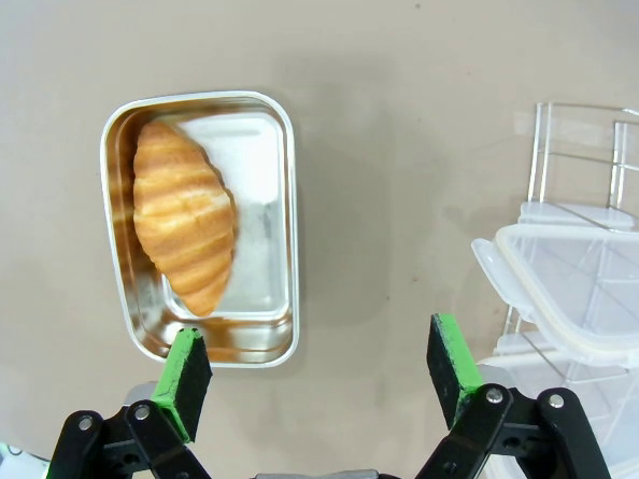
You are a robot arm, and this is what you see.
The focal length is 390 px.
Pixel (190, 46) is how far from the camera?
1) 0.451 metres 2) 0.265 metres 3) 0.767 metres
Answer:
2) 0.265 metres
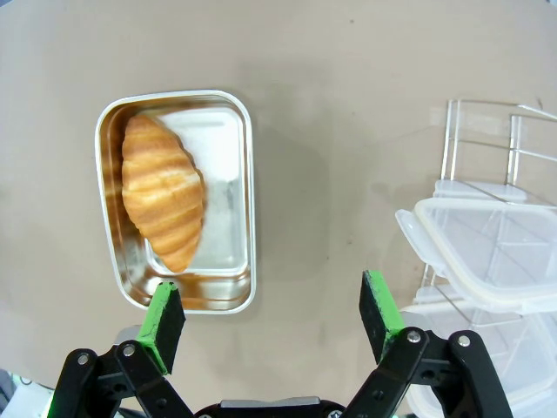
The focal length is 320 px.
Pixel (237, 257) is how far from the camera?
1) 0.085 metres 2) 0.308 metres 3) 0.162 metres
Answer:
2) 0.308 metres
